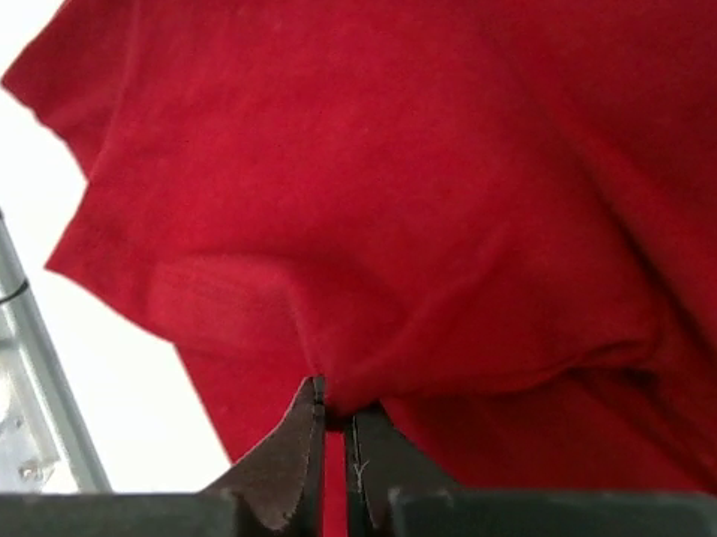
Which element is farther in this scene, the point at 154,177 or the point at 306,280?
the point at 154,177

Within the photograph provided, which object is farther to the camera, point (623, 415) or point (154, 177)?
point (154, 177)

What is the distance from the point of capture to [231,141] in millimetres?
209

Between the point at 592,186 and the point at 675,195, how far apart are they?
17 mm

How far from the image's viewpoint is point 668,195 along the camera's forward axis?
125 mm

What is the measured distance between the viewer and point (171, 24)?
226 mm

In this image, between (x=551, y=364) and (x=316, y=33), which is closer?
(x=551, y=364)

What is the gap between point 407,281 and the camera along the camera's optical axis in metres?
0.158

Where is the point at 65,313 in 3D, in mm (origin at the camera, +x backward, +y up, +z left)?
(-290, -23, 150)

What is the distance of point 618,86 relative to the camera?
0.132 meters

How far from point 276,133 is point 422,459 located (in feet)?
0.441

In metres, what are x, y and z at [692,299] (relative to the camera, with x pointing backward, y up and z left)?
(-0.120, -0.006, -0.067)

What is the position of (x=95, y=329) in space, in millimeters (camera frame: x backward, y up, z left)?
(-271, -29, 126)

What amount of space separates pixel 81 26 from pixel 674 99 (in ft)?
0.782

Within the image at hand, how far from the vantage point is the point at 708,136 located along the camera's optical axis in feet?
0.401

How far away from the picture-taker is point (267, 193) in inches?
7.65

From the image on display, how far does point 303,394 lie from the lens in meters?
0.129

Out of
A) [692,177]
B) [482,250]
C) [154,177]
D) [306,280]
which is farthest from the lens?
[154,177]

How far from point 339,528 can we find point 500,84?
0.420ft

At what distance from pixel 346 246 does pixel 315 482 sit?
0.097 meters

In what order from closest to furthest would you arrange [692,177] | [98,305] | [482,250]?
1. [692,177]
2. [482,250]
3. [98,305]

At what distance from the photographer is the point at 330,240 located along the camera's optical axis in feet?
0.577

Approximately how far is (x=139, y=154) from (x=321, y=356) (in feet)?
0.443
